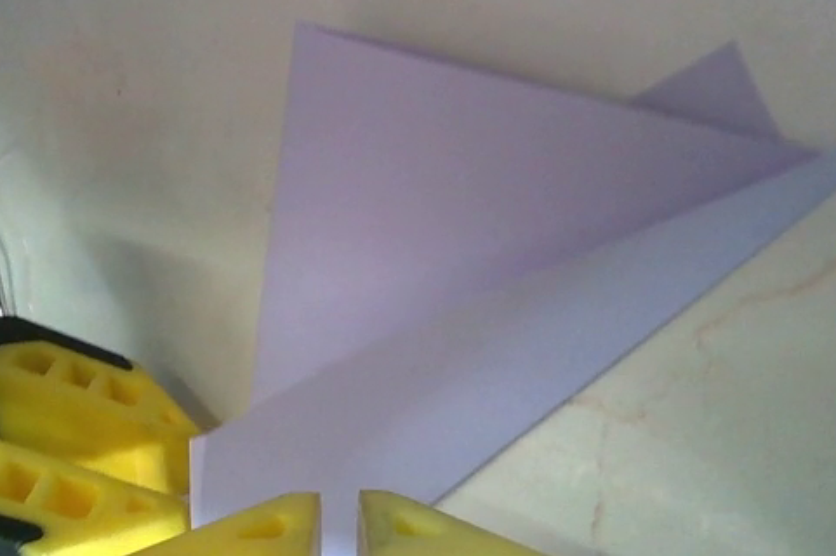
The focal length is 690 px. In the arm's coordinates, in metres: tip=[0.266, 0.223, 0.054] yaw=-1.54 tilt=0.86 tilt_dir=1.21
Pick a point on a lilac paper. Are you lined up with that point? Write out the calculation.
Lilac paper: pixel (440, 181)
Spot straight below the gripper: (514, 440)
Offset right in the image ≈ -0.018 m
Offset up in the image ≈ 0.046 m
Image right, in the arm's axes = (cos(yaw), sin(yaw)) = (cos(-1.54), sin(-1.54)) = (0.031, -1.000)
Image up, in the arm's axes = (-sin(yaw), cos(yaw)) = (1.000, 0.031)
Move = offset right · image right + offset up · image up = -0.018 · (0.031, -1.000) + 0.046 · (1.000, 0.031) = (0.045, 0.019) m
Goal = tip + move = (0.266, 0.223) + (0.045, 0.019) = (0.311, 0.242) m
Length of the move = √(0.045² + 0.019²) = 0.049 m
Lined up (within 0.02 m)? 0.049 ≥ 0.02, so no
